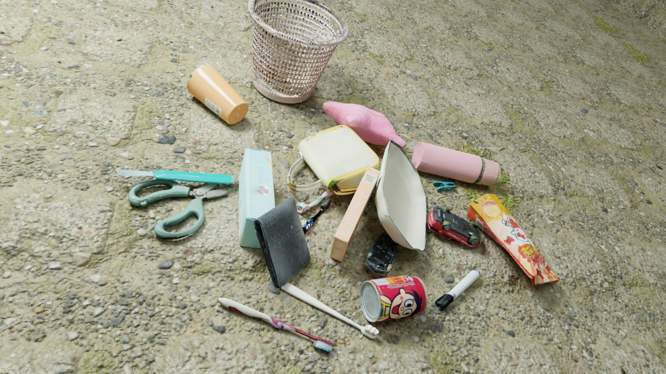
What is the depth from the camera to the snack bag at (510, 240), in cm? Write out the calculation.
Edges: (475, 199), (555, 281)
Actual size parallel to the image plane ≈ 22.9 cm
Size in pixels = sqrt((555 - 475)^2 + (281 - 199)^2) = 115 px
Focal length ≈ 480 px
Depth = focal length * actual size / size in pixels = 480 * 22.9 / 115 = 95.6 cm
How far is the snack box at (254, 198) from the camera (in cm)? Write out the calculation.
Edges: (256, 149), (257, 248)
Actual size parallel to the image plane ≈ 17.5 cm
Size in pixels = sqrt((257 - 256)^2 + (248 - 149)^2) = 99 px
Depth = focal length * actual size / size in pixels = 480 * 17.5 / 99 = 84.8 cm
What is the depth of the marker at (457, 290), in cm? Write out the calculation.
Edges: (437, 307), (478, 270)
Actual size parallel to the image plane ≈ 10.1 cm
Size in pixels = sqrt((478 - 437)^2 + (307 - 270)^2) = 55 px
Depth = focal length * actual size / size in pixels = 480 * 10.1 / 55 = 88.1 cm
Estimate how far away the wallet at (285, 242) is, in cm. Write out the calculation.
Edges: (271, 208), (291, 279)
Actual size parallel to the image plane ≈ 11.8 cm
Size in pixels = sqrt((291 - 271)^2 + (279 - 208)^2) = 74 px
Depth = focal length * actual size / size in pixels = 480 * 11.8 / 74 = 76.5 cm
